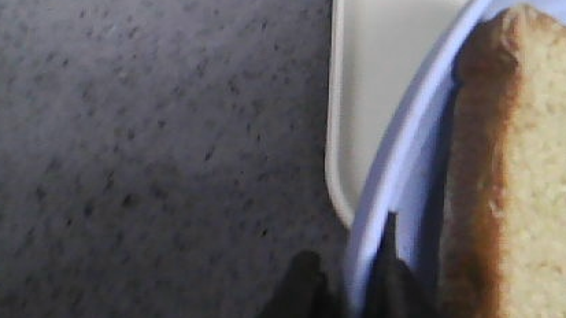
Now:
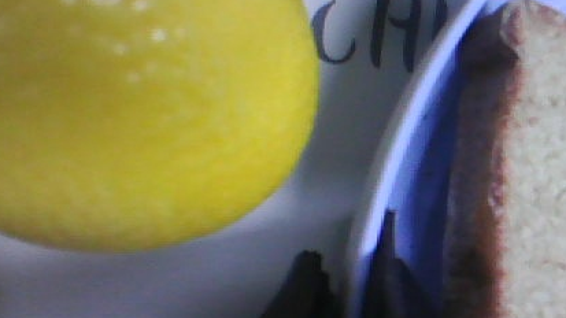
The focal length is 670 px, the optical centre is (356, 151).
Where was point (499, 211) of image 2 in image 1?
moved
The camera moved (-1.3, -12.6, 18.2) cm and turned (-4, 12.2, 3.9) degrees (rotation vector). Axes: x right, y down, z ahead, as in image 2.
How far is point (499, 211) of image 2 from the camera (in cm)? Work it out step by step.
In image 1: it moved, so can't triangulate
Depth ≈ 12.3 cm
